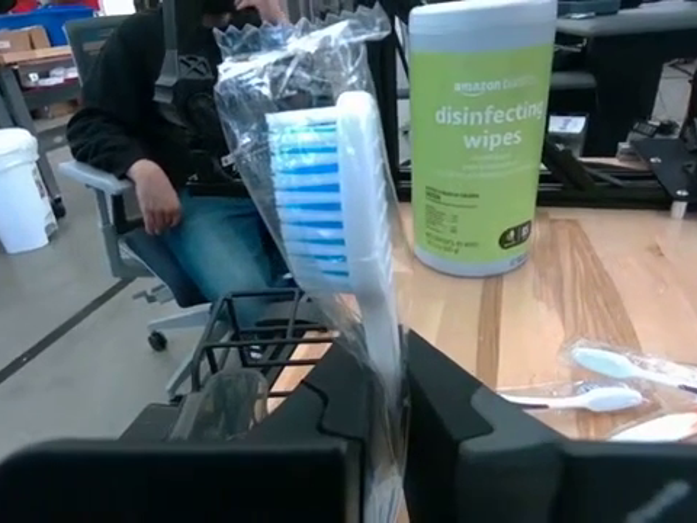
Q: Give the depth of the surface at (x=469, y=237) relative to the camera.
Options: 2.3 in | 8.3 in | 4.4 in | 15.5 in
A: 15.5 in
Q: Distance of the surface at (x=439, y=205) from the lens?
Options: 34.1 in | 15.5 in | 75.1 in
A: 15.5 in
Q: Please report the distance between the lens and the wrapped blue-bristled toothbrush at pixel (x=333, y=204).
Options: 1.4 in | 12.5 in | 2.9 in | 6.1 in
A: 2.9 in
